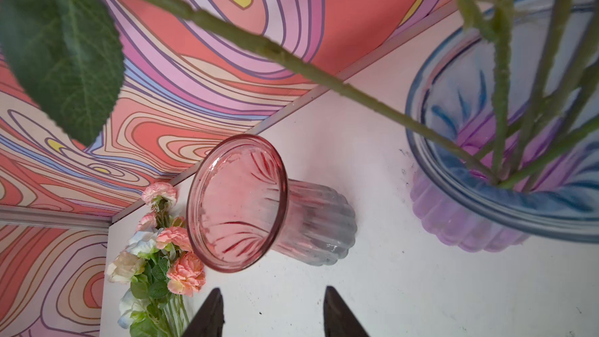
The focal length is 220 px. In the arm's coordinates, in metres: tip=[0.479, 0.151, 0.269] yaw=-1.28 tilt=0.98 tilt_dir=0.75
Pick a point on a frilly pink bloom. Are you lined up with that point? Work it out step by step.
Frilly pink bloom: pixel (186, 274)
Where the gripper would land if lowered straight down: (373, 274)
Error right in the image ≈ -0.317 m
Error up in the image ≈ -0.003 m
Image right, in the arm's axes = (cos(yaw), sin(yaw)) = (cos(-1.28), sin(-1.28)) = (0.287, -0.958)
Image up, in the arm's axes = (-sin(yaw), cos(yaw)) = (0.958, 0.287)
Move = error right × image right + error up × image up = -0.317 × (0.287, -0.958) + (-0.003) × (0.958, 0.287) = (-0.094, 0.303) m
New position = tip + move = (0.479, 0.151) + (-0.094, 0.303) = (0.385, 0.454) m
Distance to move = √((-0.094)² + 0.303²) = 0.317 m
Lined up (within 0.02 m)? 0.317 ≥ 0.02, so no
